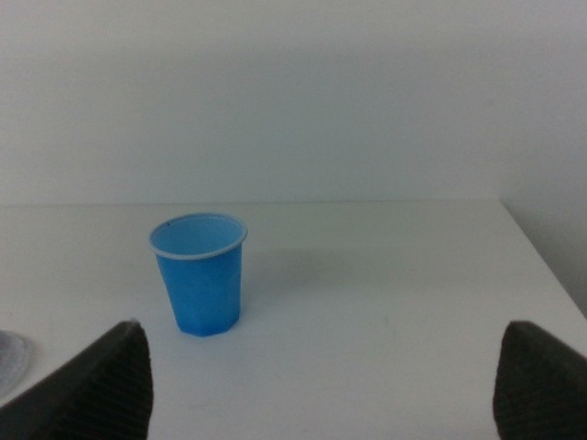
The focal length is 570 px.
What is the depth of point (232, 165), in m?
0.640
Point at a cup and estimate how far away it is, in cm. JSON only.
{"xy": [195, 242], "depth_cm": 44.9}
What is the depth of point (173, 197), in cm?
65.9
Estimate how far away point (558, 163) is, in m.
0.633
